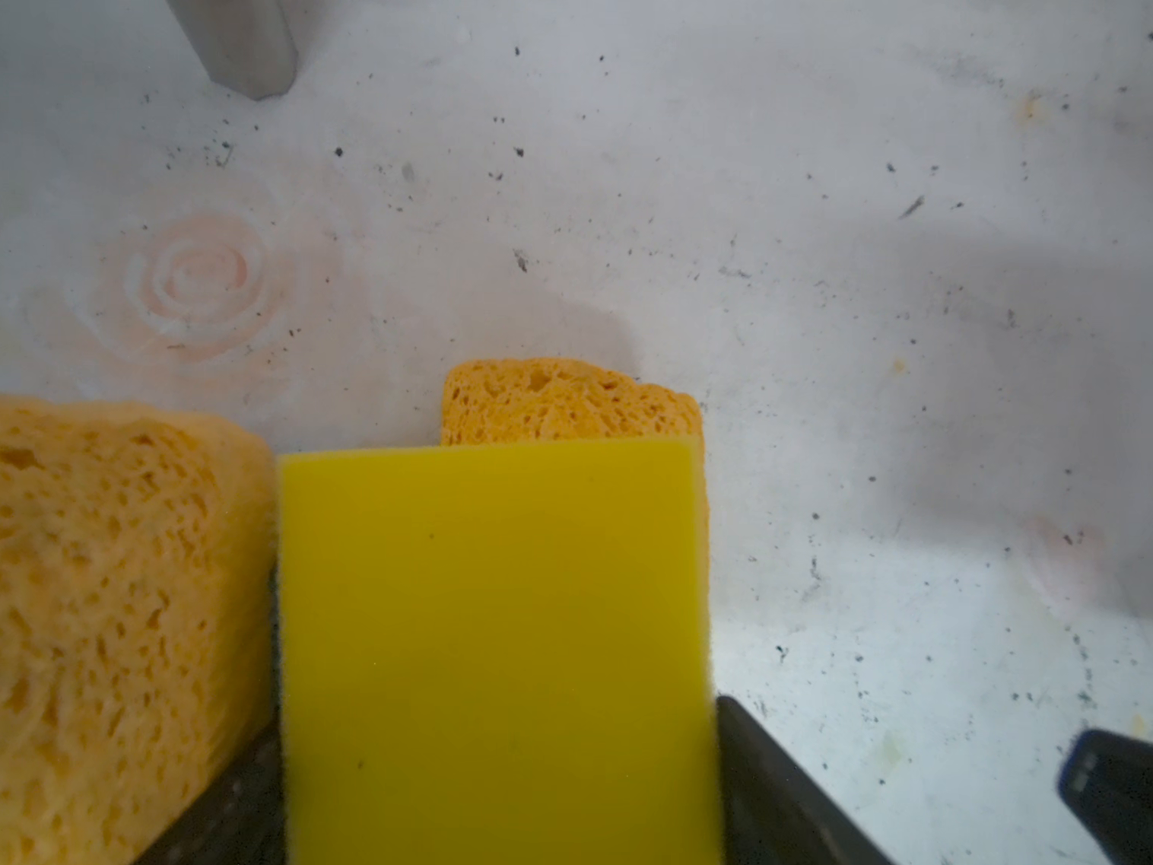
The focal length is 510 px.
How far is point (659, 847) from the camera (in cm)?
8.2
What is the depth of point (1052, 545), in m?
0.173
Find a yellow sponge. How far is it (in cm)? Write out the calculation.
Position in the image: (498, 672)
Edges: (282, 693), (709, 674)
Size in the image = sqrt((709 - 282)**2 + (693 - 674)**2) = 427 px
Real size ~ 6.7 cm
Distance from the camera = focal length * real size / size in the image = 510 * 6.7 / 427 = 8.0 cm
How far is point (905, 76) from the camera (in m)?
0.173
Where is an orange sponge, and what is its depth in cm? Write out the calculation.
Position in the image: (569, 404)
Edges: (443, 393), (702, 429)
Size in the image = sqrt((702 - 443)**2 + (429 - 393)**2) = 261 px
Real size ~ 6.2 cm
Distance from the camera = focal length * real size / size in the image = 510 * 6.2 / 261 = 12.1 cm
